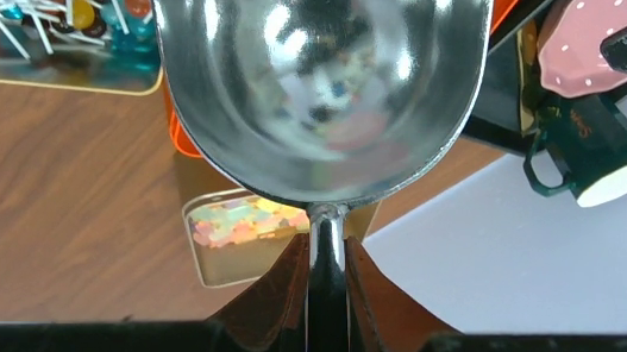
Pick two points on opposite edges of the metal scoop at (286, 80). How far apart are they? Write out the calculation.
Actual size ≈ 5.7 cm
Edge pixels: (169, 80), (480, 80)
Size in the image = 480 − 169 = 311 px
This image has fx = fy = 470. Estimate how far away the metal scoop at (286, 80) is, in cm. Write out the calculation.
Distance = focal length × actual size ÷ size in the image = 470 × 5.7 ÷ 311 = 8.6 cm
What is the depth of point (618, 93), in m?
0.508
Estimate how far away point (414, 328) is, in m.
0.077
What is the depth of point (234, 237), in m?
0.536
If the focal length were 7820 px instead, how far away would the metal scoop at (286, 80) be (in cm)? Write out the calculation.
Distance = focal length × actual size ÷ size in the image = 7820 × 5.7 ÷ 311 = 143.3 cm
